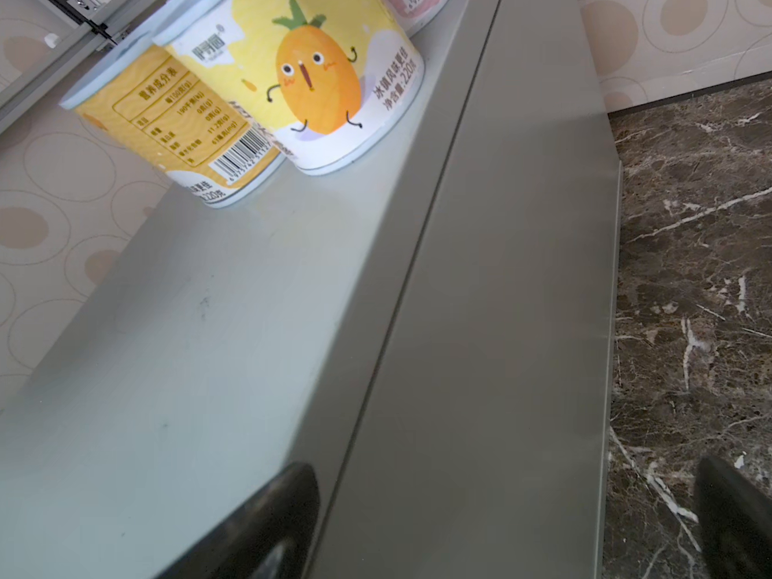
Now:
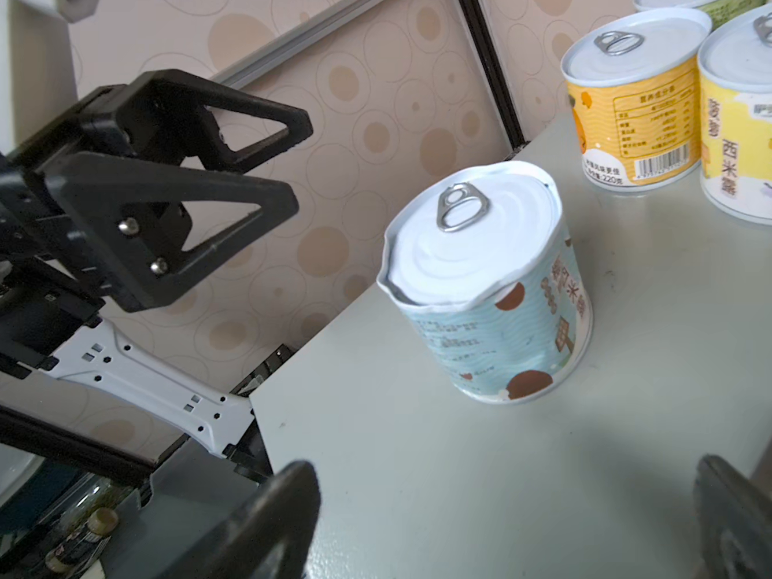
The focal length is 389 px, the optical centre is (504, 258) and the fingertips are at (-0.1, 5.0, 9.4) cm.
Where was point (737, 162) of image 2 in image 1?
[256, 120]
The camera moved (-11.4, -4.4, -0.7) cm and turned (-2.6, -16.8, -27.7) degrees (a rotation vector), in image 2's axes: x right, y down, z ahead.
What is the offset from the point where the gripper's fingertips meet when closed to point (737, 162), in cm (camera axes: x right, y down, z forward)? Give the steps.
Match in image 1: (256, 120)
Lens distortion: small
Corrected for the turn = (256, 120) rotated by (2.6, 16.8, 27.7) degrees = (472, 49)
Shift in x = 472 - 737 = -265 px
Pixels from centre = 472 - 504 = -32 px
Depth = (focal length × move right - pixels from centre × move ahead) / shift = (389 × (-11.4) - (-32) × (-0.7)) / (-265) = (-4434.6 - 22.4) / (-265) = -4457 / (-265) = 16.8 cm
Right of the camera ≈ 10.1 cm
Down from the camera ≈ -3.9 cm
Offset = (right, down, depth) - fingertips = (10.1, -3.9, 16.8) - (-0.1, 5.0, 9.4) = (10.2, -8.9, 7.4) cm
Is that point where the fingertips would close? no
